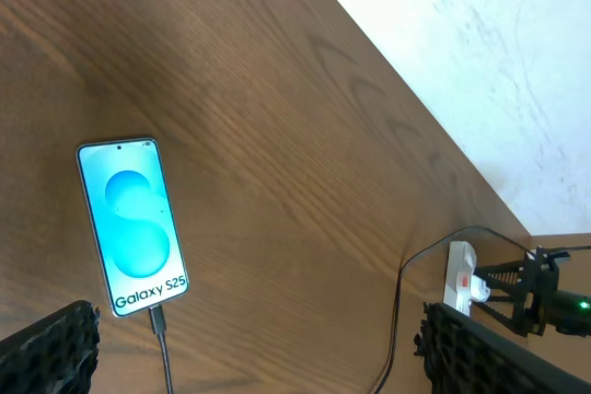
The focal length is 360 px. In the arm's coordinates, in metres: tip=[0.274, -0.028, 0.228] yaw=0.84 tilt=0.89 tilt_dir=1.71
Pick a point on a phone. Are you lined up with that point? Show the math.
Phone: pixel (119, 165)
Where the gripper would land if lowered straight down: (67, 280)
Gap right in the image ≈ 0.029 m
Gap up in the image ≈ 0.095 m
Image right, in the arm's axes = (cos(yaw), sin(yaw)) = (cos(0.84), sin(0.84)) = (0.667, 0.745)
Image up, in the arm's axes = (-sin(yaw), cos(yaw)) = (-0.745, 0.667)
Move = gap right × image right + gap up × image up = 0.029 × (0.667, 0.745) + 0.095 × (-0.745, 0.667) = (-0.051, 0.085) m
Target = tip + move = (0.274, -0.028) + (-0.051, 0.085) = (0.223, 0.057) m
Length of the move = √((-0.051)² + 0.085²) = 0.099 m
Lined up (within 0.02 m)? 0.099 ≥ 0.02, so no
